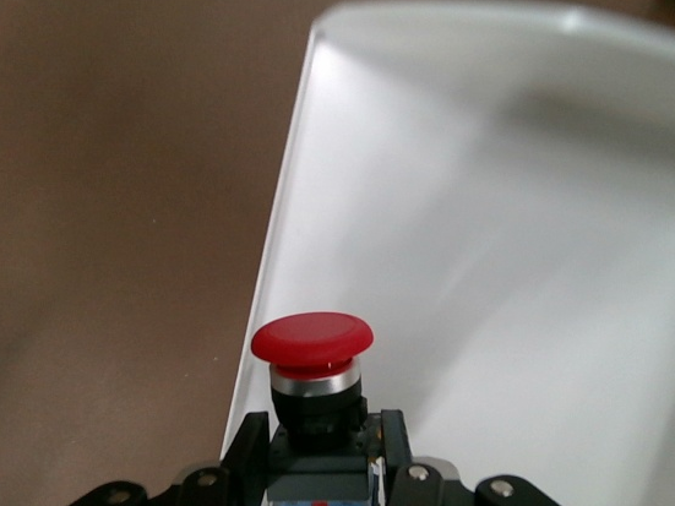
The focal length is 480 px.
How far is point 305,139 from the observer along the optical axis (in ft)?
0.719

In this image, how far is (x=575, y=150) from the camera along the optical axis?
235 millimetres

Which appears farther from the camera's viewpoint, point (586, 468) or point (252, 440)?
point (586, 468)

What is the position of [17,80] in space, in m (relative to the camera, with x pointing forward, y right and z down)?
(0.331, -0.218, -0.118)

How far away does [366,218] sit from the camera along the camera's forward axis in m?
0.231

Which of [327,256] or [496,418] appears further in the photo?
[496,418]

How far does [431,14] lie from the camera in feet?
0.921

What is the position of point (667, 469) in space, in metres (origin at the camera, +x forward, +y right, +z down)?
(0.271, 0.197, 0.130)

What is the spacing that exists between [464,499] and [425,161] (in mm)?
160

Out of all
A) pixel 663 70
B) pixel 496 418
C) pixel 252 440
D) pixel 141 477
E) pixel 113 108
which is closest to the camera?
pixel 252 440

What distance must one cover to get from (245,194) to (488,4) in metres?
0.216

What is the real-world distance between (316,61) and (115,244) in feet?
0.708

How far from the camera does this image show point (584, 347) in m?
0.250

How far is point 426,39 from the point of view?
21.2cm

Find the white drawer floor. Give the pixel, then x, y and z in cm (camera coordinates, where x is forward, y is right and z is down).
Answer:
(512, 310), at (24.5, 9.2, 3.0)

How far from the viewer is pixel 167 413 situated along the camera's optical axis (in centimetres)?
36.4

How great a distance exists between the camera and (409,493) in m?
0.107

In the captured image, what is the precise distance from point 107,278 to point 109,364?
6.6 centimetres
